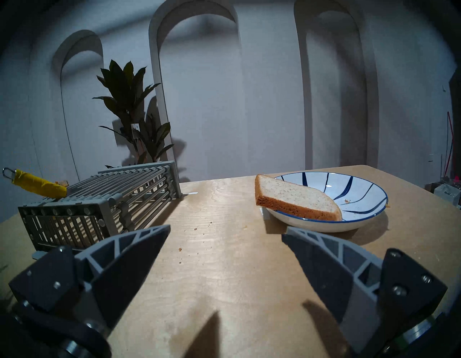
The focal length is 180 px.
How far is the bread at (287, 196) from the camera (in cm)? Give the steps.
Actual span ≈ 12.5 cm
Edge pixels: (255, 188), (340, 211)
Span in the image = √((340 - 255)² + (211 - 188)²) = 88 px
Distance = focal length · actual span / span in the image = 180 · 12.5 / 88 = 25.6 cm
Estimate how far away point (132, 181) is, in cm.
29.6
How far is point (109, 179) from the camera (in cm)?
32.4
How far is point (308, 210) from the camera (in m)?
0.223
